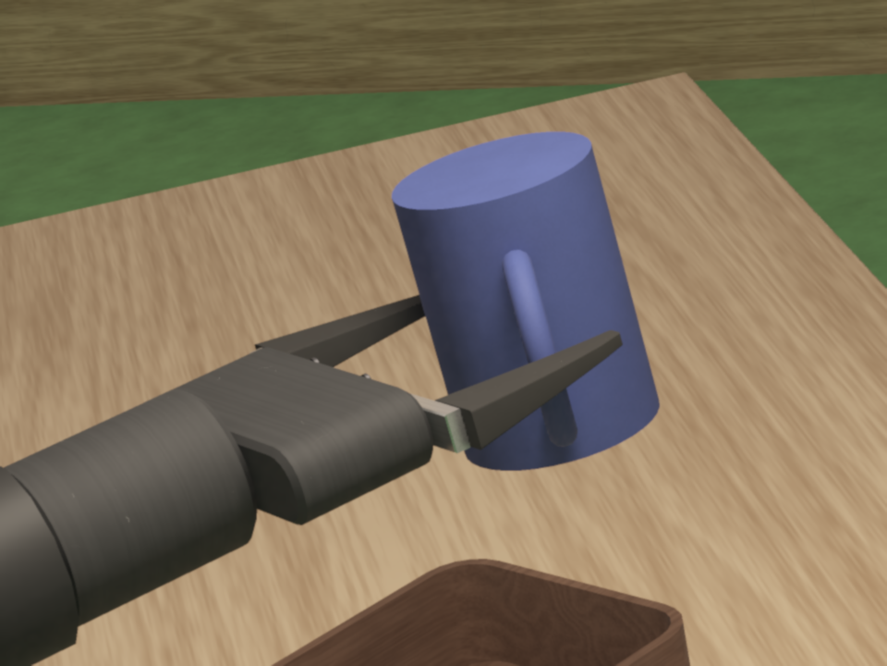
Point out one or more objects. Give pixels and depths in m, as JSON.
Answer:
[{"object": "mug", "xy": [528, 289], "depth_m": 1.121}]

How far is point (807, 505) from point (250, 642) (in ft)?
0.920

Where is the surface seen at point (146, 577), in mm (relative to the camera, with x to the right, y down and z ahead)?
(-93, 77, 1081)

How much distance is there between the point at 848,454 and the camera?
173.8 centimetres

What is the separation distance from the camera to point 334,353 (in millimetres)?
1189

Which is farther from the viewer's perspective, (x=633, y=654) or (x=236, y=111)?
(x=236, y=111)

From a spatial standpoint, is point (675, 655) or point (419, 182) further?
point (675, 655)

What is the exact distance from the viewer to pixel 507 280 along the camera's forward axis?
3.697ft

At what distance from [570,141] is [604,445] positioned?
0.343ft

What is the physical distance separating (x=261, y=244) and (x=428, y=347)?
251 mm

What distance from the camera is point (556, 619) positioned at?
154.7 cm

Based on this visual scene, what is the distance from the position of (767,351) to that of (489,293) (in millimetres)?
753

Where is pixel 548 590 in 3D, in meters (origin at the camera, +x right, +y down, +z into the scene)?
(0.047, 0.115, 1.543)

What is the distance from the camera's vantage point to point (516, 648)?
1.576 m

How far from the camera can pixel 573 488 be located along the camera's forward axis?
1.759 meters

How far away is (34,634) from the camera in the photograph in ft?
3.464

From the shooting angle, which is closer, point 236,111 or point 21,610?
point 21,610

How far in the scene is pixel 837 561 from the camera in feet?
5.339
